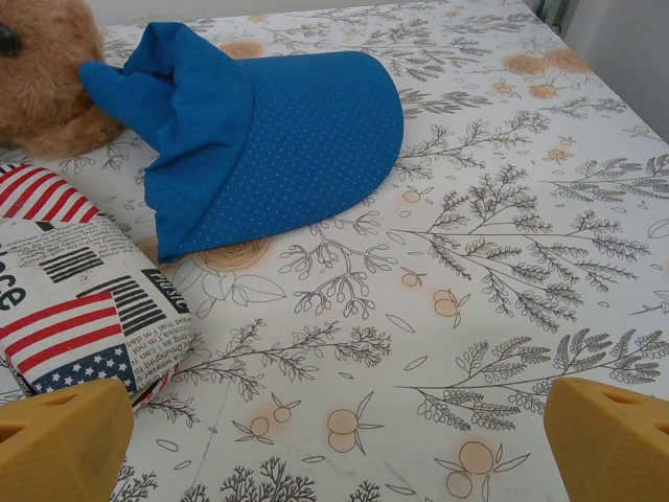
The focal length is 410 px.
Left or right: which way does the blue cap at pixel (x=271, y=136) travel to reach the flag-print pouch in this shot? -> left
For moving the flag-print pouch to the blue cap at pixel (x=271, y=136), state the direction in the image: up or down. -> up
